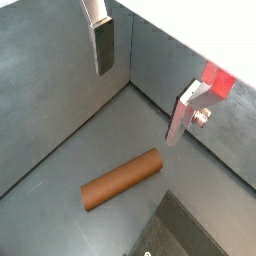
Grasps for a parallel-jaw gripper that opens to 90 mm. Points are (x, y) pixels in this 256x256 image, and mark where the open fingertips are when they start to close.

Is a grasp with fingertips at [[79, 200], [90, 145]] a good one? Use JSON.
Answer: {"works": false, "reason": "slips"}

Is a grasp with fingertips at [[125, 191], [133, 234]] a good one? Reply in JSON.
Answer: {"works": false, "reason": "finger_hits_object"}

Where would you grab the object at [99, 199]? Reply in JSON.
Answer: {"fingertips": [[117, 163], [129, 197]]}

